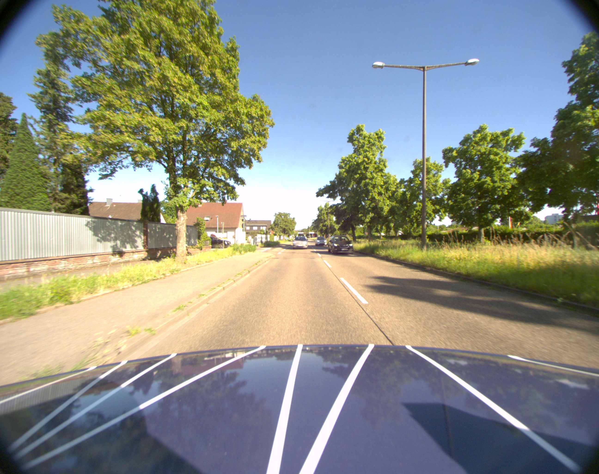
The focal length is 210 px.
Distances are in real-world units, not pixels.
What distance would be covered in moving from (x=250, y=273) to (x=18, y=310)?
6393 mm

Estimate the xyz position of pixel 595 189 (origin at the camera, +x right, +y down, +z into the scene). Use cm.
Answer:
(1937, -326, 1382)

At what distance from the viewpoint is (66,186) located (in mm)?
8231

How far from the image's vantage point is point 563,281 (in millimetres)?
5011

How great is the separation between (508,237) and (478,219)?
7.20 metres

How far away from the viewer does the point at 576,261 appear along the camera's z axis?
19.1ft

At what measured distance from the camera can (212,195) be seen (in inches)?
373

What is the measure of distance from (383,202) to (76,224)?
2139 cm

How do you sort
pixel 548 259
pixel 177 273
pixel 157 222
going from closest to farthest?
1. pixel 548 259
2. pixel 177 273
3. pixel 157 222

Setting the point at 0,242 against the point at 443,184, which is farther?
the point at 443,184

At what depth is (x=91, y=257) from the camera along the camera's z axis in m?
8.91

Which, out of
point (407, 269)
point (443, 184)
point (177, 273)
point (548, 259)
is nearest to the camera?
point (548, 259)

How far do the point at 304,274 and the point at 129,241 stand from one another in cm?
920

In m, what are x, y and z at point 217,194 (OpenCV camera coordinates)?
(-4.71, -2.49, 11.84)

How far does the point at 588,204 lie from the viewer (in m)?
14.1

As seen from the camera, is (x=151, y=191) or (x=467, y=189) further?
(x=467, y=189)

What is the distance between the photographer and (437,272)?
8.27m

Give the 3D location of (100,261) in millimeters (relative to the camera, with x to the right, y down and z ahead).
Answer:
(-8822, 954, 9254)

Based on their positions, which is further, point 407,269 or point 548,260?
point 407,269

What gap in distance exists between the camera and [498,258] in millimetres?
7697

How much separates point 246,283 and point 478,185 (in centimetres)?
3227

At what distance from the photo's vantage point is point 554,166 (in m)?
14.6

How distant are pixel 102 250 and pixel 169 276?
174 inches
